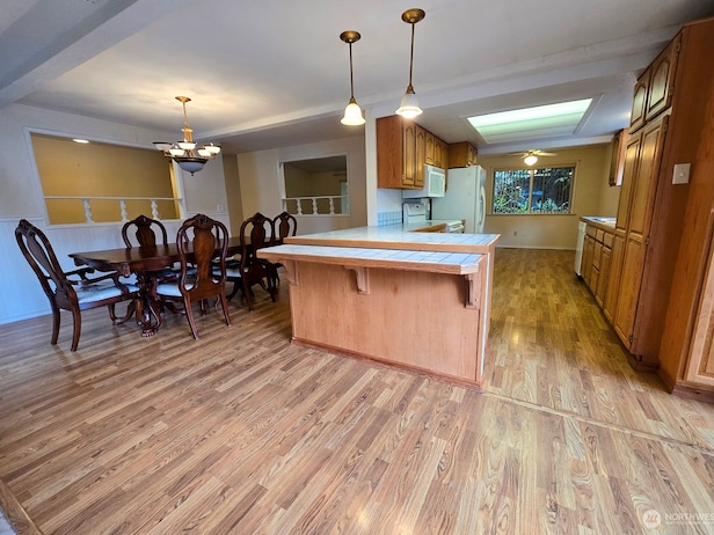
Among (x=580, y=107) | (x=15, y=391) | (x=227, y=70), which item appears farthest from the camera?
(x=580, y=107)

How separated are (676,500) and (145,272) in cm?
388

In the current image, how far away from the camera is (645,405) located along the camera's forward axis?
1.68m

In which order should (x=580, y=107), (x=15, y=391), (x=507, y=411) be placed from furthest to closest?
(x=580, y=107) > (x=15, y=391) > (x=507, y=411)

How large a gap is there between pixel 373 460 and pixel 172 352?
1.96 m

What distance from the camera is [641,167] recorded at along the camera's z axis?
207cm

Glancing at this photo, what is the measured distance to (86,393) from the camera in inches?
78.3

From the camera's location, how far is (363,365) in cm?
222

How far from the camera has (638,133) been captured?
86.3 inches

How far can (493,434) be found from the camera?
152 centimetres

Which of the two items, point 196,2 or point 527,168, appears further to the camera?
point 527,168

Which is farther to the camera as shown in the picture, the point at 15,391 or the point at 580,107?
the point at 580,107

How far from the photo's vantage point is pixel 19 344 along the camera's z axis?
9.20 feet

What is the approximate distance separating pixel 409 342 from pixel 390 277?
476mm

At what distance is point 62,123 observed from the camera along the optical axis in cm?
374

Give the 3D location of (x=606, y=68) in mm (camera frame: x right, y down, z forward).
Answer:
(2010, -1598, 2307)

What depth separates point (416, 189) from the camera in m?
4.00

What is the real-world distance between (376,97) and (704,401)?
358cm

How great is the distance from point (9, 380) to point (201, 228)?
1.66 metres

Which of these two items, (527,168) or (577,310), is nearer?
(577,310)

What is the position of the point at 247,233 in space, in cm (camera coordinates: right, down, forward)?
(-237, -75, 649)

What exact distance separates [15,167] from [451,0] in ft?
15.7

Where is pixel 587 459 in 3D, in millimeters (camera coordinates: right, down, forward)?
(1056, 876, 1347)
